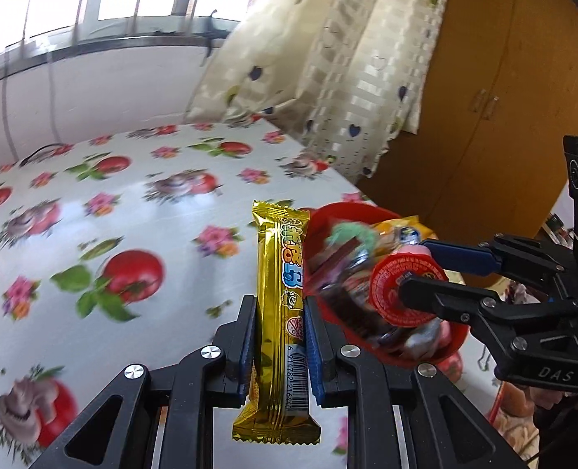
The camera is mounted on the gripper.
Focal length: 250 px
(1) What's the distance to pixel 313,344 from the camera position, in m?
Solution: Around 0.085 m.
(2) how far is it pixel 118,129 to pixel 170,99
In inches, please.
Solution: Around 5.7 in.
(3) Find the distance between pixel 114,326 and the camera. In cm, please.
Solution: Around 16.9 cm.
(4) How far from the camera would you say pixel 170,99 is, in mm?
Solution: Around 507 mm.
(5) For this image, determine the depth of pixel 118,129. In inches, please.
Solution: Around 18.4 in.
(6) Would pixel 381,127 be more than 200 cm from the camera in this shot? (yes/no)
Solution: No.
